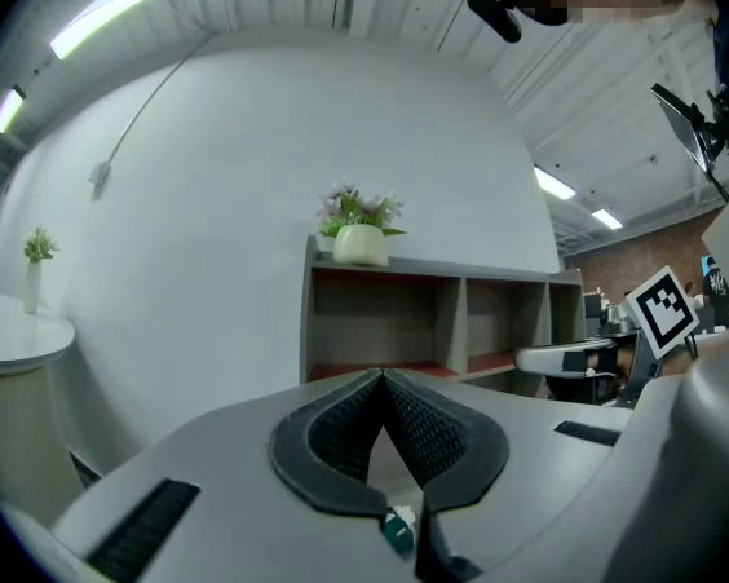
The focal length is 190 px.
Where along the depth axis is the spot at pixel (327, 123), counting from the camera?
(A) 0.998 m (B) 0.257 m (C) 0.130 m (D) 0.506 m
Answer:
D
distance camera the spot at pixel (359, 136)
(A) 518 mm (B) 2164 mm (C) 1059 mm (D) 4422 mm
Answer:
A
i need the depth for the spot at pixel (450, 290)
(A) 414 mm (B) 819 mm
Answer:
A
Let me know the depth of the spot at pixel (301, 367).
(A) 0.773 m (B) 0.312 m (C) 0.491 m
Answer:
B
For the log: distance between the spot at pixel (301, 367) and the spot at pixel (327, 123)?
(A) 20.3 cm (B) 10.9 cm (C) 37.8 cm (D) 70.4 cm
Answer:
D
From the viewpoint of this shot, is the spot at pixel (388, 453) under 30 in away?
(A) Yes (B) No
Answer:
A
